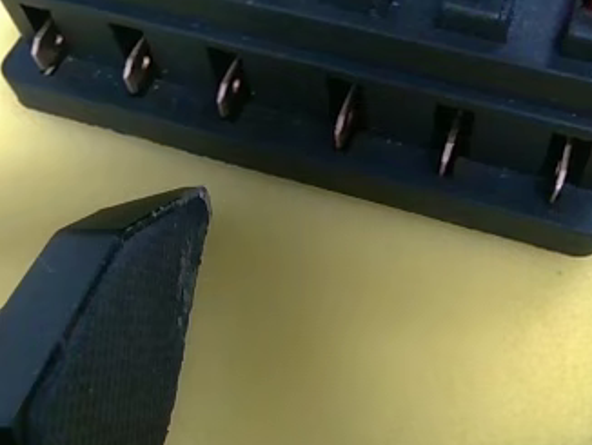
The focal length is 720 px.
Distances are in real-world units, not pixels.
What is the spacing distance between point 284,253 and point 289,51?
0.097ft

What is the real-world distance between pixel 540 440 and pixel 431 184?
3.6 centimetres

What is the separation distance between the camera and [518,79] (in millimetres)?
83

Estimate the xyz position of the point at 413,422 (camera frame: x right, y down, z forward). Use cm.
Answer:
(1.5, 2.5, 9.3)

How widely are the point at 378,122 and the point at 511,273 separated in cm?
2.9

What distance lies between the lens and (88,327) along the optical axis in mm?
69

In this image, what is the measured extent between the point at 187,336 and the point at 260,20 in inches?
1.71

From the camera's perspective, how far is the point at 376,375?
9.6 cm

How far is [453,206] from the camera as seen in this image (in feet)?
0.320

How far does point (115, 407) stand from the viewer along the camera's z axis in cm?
7.5

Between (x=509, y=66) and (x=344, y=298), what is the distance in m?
0.039

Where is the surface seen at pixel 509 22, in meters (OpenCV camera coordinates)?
(0.025, -0.024, 0.081)

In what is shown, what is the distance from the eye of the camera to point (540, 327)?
96mm

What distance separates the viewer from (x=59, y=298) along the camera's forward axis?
0.070 meters

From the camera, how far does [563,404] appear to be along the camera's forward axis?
91 mm

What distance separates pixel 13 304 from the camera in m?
0.071

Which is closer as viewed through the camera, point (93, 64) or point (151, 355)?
point (151, 355)

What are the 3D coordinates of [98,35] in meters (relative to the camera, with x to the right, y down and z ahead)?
(-0.028, -0.027, 0.105)

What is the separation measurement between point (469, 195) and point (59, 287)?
52 mm

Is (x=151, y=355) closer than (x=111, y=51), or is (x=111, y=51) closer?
(x=151, y=355)
